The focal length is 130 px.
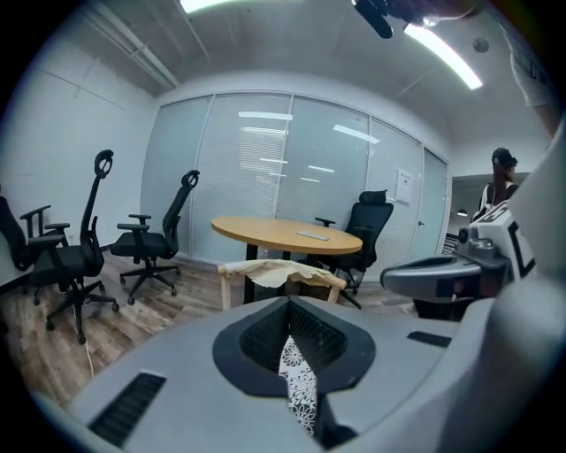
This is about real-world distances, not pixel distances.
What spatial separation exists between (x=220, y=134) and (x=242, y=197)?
32.85 inches

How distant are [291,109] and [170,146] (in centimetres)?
165.3

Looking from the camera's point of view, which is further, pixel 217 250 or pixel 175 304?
pixel 217 250

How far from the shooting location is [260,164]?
1.399 metres

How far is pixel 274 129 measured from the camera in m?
1.333

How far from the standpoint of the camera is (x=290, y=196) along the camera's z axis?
145.3 cm

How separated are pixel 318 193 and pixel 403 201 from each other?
1.238 m

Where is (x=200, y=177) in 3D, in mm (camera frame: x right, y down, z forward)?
(-1011, -589, 1409)

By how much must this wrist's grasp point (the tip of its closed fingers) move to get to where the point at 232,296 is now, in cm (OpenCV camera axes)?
(-47.5, 58.7, 96.7)

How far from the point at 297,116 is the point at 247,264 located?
1.707 meters

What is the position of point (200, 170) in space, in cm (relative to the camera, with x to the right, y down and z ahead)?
(-101.3, -67.5, 139.5)

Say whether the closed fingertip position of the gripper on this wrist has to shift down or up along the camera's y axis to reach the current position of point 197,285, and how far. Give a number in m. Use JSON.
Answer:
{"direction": "down", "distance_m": 0.531}

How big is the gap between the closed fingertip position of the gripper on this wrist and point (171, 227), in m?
1.293

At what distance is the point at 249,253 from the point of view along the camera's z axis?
856mm

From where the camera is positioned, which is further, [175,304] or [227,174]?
[227,174]

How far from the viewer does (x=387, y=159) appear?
1373 mm

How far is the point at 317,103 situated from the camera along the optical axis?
127.4 cm

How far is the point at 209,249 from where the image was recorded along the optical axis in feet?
5.096

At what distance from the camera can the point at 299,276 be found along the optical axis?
403 millimetres

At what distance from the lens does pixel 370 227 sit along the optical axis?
112.5 cm

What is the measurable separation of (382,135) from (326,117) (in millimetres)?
796

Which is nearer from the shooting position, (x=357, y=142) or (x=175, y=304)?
(x=175, y=304)

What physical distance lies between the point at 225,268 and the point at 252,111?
176.9cm

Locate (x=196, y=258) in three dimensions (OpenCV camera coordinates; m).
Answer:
(-1.150, 0.434, 1.555)

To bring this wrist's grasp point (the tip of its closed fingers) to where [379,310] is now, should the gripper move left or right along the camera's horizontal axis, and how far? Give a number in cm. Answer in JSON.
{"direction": "right", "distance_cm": 95.6}
